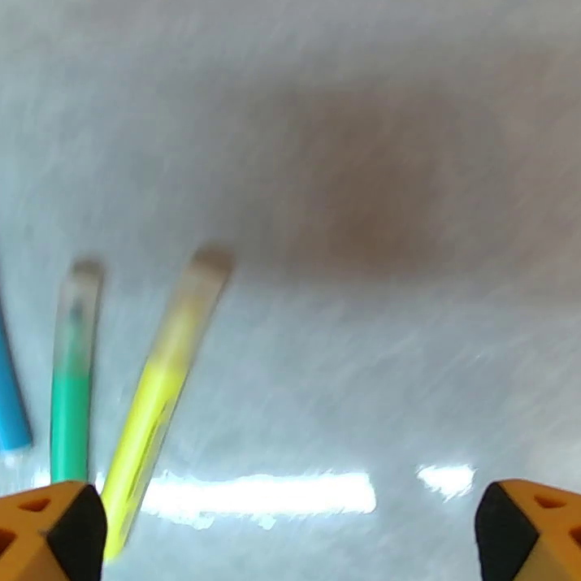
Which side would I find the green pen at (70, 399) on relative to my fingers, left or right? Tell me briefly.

Left, I think.

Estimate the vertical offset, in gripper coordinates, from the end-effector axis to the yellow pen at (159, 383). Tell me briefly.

It's 5.7 cm down.

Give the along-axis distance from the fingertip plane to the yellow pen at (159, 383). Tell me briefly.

9.0 cm from the fingertips.

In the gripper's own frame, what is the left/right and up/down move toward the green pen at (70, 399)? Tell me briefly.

Move the gripper 8.3 cm left and 6.5 cm down.

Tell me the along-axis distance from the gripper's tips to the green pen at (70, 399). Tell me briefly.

The green pen at (70, 399) is 8.6 cm ahead.

